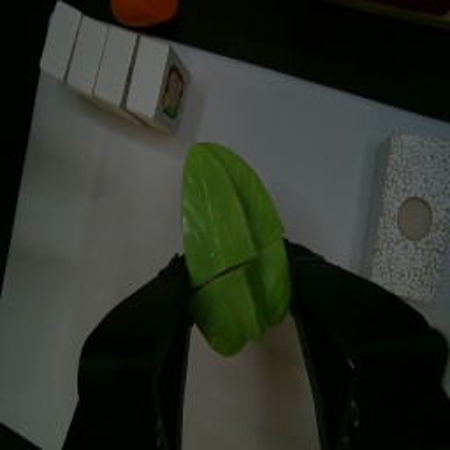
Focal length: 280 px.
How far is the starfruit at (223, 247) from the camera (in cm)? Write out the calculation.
True span ≈ 4.0 cm
Edges: (185, 252), (281, 241)
Span in the image = √((281 - 185)² + (252 - 241)²) = 97 px
Distance from the camera = focal length · true span / span in the image = 280 · 4.0 / 97 = 11.5 cm
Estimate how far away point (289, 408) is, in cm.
19.1
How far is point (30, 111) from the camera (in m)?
0.25
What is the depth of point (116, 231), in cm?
22.4
